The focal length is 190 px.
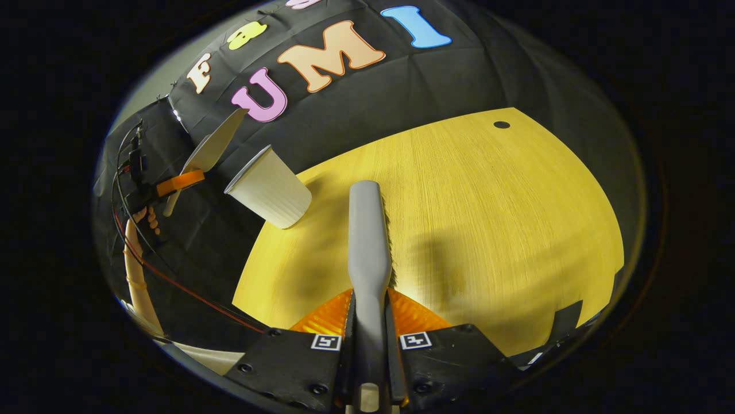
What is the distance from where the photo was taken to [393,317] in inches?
3.67

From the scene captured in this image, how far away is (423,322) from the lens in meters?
0.085

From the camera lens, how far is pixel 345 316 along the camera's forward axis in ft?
0.306

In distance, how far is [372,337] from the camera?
3.27 inches

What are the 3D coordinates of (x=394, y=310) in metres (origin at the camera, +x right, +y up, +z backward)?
(0.017, -0.071, -0.101)

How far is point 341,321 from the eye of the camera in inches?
3.49

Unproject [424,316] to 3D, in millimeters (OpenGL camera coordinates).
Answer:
(34, -72, -91)

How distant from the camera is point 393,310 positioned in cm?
10.0

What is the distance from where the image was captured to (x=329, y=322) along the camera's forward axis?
8.6 cm

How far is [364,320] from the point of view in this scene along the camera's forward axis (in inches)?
3.68
